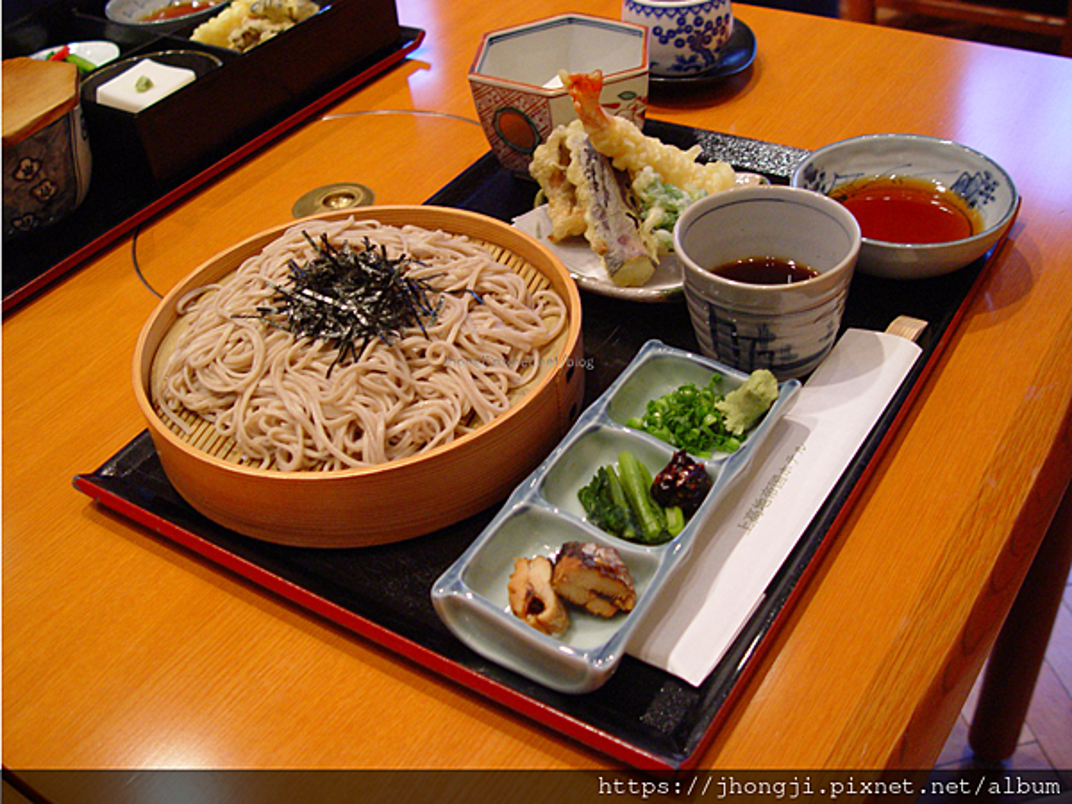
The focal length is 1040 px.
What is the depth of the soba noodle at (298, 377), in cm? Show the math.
Edge pixels: (165, 336), (560, 336)
Actual size ≈ 19.2 cm
Apparent size = 560 - 165 = 395 px
Depth = focal length * actual size / apparent size = 1040 * 19.2 / 395 = 50.6 cm
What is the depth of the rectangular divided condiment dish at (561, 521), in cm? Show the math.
Edge pixels: (702, 357), (499, 664)
Actual size ≈ 15.8 cm
Apparent size = sqrt((702 - 499)^2 + (664 - 357)^2) = 368 px
Depth = focal length * actual size / apparent size = 1040 * 15.8 / 368 = 44.7 cm
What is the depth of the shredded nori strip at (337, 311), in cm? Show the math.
Edge pixels: (302, 234), (437, 316)
Actual size ≈ 7.8 cm
Apparent size = sqrt((437 - 302)^2 + (316 - 234)^2) = 158 px
Depth = focal length * actual size / apparent size = 1040 * 7.8 / 158 = 51.3 cm
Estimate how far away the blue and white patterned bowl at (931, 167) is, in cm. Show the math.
Edge pixels: (792, 185), (1015, 185)
Actual size ≈ 12.7 cm
Apparent size = 1015 - 792 = 223 px
Depth = focal length * actual size / apparent size = 1040 * 12.7 / 223 = 59.2 cm
